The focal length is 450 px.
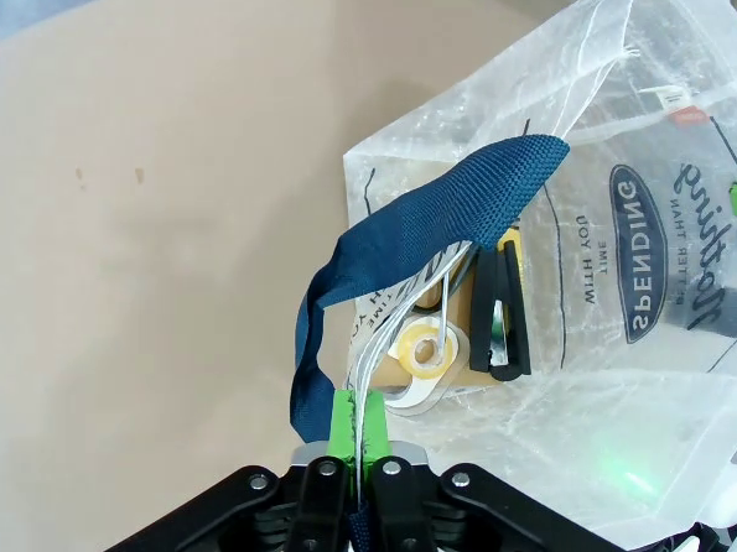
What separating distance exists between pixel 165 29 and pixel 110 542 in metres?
0.49

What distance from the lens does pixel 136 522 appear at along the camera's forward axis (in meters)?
0.34

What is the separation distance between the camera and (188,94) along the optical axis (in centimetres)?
34.5

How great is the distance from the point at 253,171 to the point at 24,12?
299mm

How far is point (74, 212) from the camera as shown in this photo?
0.32 m

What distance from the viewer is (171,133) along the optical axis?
0.34 meters

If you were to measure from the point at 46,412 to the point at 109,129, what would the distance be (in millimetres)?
256

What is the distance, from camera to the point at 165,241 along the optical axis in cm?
34.7

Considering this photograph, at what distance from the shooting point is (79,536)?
324 millimetres

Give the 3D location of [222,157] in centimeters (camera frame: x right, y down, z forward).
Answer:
(-12.3, -10.0, 35.7)

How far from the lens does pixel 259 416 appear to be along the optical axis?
376 mm

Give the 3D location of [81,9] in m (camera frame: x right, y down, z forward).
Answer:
(-0.266, -0.250, 0.304)

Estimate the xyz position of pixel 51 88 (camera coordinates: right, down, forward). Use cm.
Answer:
(-28.0, -16.8, 30.4)

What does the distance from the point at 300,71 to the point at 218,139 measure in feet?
0.32

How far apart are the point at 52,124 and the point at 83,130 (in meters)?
0.03

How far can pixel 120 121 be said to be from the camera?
328 mm

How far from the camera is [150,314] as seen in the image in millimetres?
345

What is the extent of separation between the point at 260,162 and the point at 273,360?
170mm
